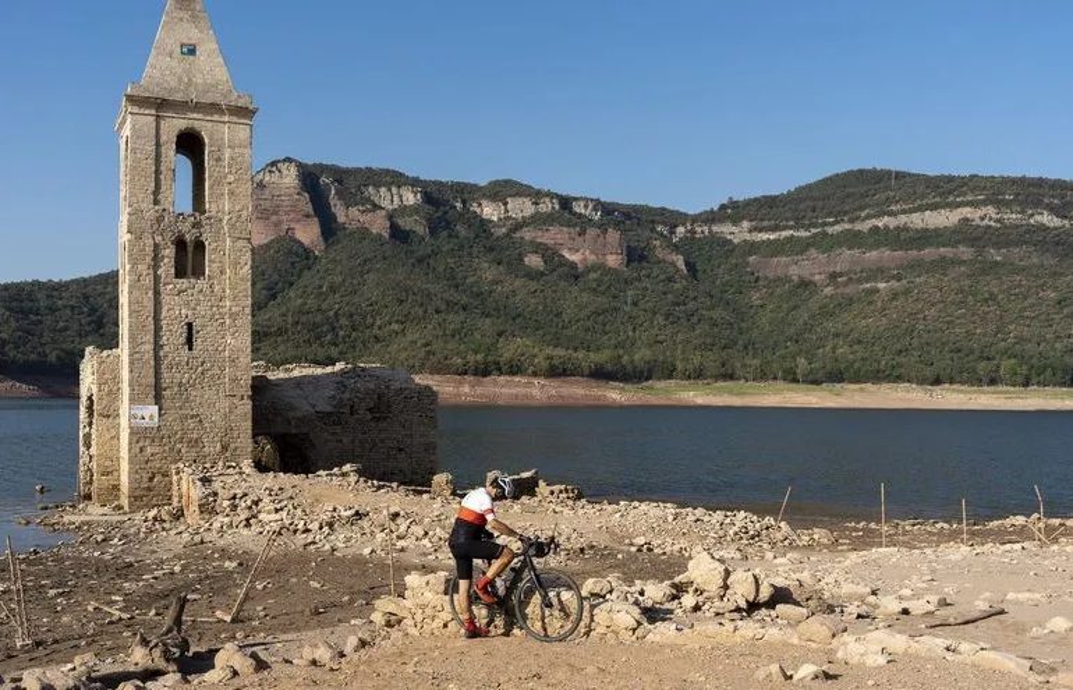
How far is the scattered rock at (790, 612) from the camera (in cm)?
1044.5
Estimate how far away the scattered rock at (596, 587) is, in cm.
1154.7
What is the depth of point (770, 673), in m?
8.500
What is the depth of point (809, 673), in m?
8.445
